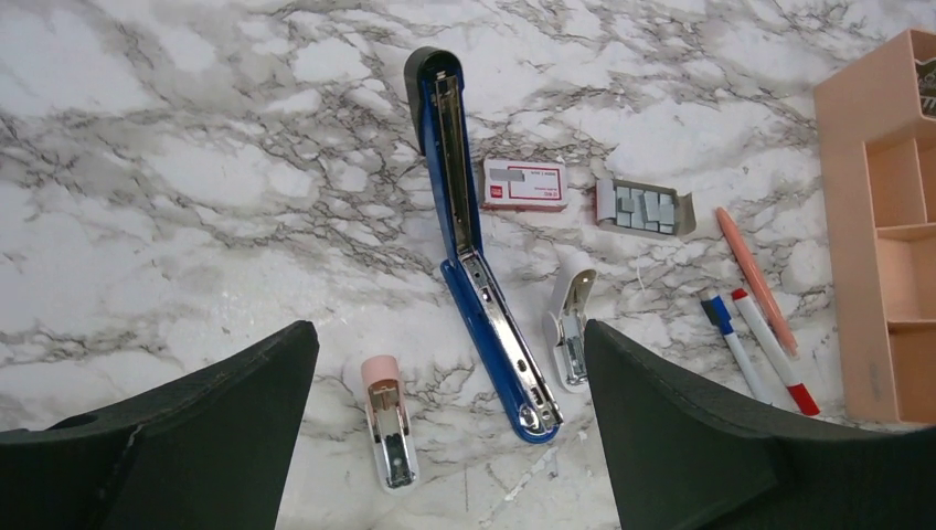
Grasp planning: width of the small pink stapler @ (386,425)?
2.5 cm
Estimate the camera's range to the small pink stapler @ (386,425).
31.8 cm
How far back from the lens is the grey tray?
40.2 cm
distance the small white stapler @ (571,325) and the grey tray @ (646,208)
12.7 cm
